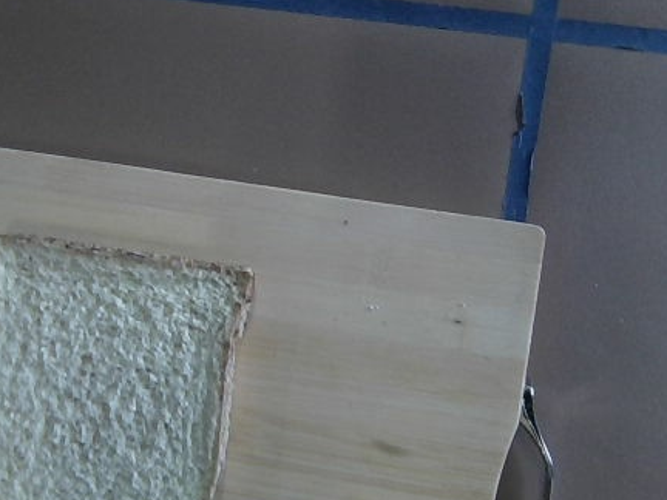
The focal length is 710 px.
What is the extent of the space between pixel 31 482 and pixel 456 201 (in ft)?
0.711

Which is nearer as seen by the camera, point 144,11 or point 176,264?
point 176,264

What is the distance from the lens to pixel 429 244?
0.301 m

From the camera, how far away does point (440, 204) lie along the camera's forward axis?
31.2 cm

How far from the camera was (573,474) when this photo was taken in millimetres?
299

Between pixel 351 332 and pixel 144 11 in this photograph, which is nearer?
pixel 351 332

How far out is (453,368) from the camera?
0.296 metres

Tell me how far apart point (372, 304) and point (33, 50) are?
0.193 meters

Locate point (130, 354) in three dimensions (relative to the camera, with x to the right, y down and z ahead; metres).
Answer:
(-0.084, 0.043, 0.293)

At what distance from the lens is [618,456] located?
29.9 centimetres

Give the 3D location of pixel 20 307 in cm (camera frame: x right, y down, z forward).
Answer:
(-13.0, 2.4, 29.3)

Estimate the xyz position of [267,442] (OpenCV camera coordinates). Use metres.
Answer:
(-0.028, 0.081, 0.296)

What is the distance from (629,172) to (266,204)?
15.5 centimetres

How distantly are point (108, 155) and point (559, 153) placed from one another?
19.8cm

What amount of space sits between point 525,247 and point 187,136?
155 millimetres

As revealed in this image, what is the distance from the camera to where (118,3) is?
328 mm

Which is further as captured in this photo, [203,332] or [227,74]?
[227,74]

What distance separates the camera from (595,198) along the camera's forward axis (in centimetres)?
30.9

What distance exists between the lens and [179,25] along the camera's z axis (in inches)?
12.80

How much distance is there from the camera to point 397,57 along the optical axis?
31.9cm

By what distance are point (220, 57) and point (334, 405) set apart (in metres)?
0.161
